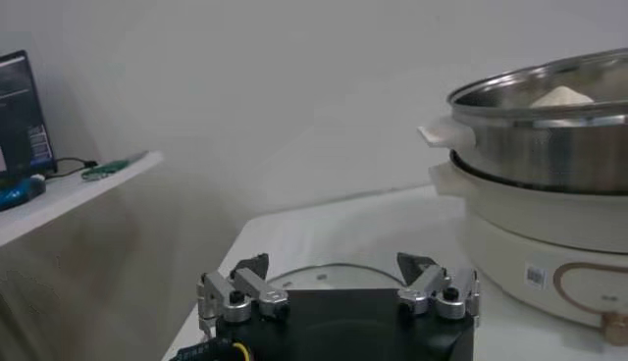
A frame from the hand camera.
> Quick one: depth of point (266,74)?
665 millimetres
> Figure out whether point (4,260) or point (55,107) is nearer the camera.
point (55,107)
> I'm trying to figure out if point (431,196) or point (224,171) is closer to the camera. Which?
point (431,196)
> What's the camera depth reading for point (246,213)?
780 millimetres
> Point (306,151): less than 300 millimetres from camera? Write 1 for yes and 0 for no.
0
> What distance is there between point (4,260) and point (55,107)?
528 millimetres
